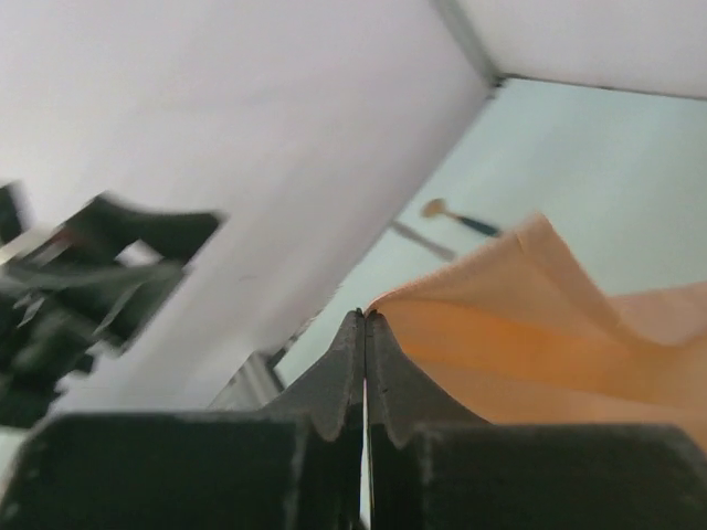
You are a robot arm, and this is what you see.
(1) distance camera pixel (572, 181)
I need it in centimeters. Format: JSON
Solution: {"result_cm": 67.9}
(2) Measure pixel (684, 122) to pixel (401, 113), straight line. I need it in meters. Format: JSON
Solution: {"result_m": 0.470}
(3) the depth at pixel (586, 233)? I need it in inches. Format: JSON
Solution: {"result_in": 24.4}
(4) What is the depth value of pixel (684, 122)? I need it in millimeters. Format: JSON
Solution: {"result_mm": 610}
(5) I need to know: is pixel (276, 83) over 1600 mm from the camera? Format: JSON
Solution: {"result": false}
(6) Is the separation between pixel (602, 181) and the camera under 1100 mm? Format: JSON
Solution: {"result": true}
